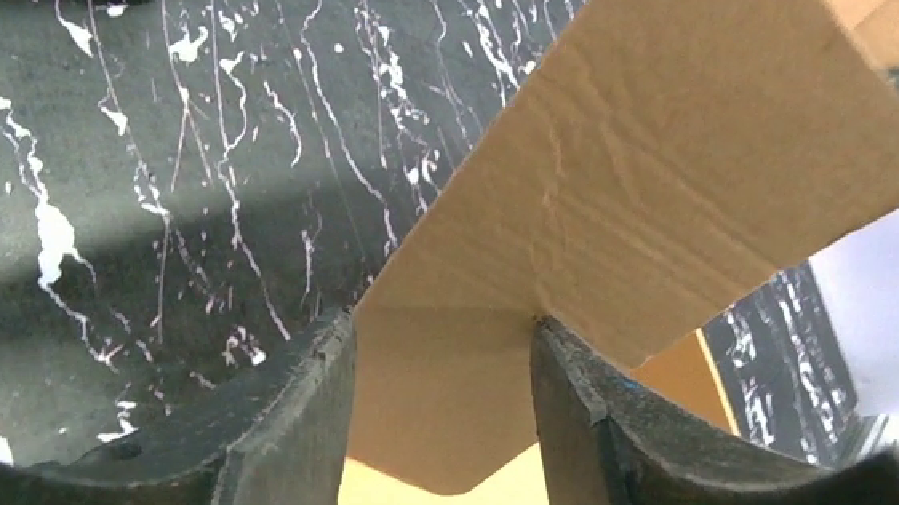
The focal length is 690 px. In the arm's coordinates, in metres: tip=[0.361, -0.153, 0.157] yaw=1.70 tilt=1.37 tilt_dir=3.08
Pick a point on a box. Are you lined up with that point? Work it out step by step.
Box: at (706, 139)
Where the gripper would land if lowered vertically: (440, 323)
Error right in the picture ≈ 0.007 m
Error up in the picture ≈ 0.021 m
Picture right, in the arm's axes = (cos(yaw), sin(yaw)) = (cos(1.70), sin(1.70)) = (-0.129, 0.992)
Picture up, in the arm's axes = (-sin(yaw), cos(yaw)) = (-0.992, -0.129)
Move = error right × picture right + error up × picture up = 0.007 × (-0.129, 0.992) + 0.021 × (-0.992, -0.129) = (-0.022, 0.004) m
New position = tip + move = (0.361, -0.153) + (-0.022, 0.004) = (0.339, -0.149) m
Length of the move = √((-0.022)² + 0.004²) = 0.022 m
Lined up (within 0.02 m)? 0.022 ≥ 0.02, so no
